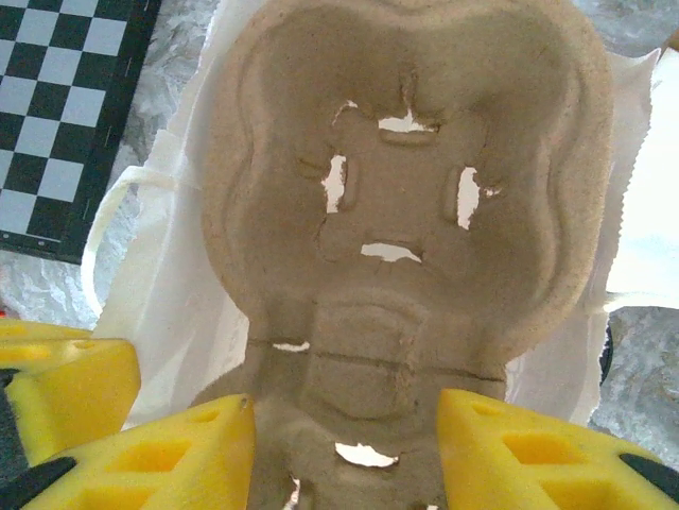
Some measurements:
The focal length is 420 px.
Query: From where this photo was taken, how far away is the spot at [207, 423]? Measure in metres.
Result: 0.076 m or so.
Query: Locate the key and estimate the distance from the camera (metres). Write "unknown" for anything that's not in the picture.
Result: unknown
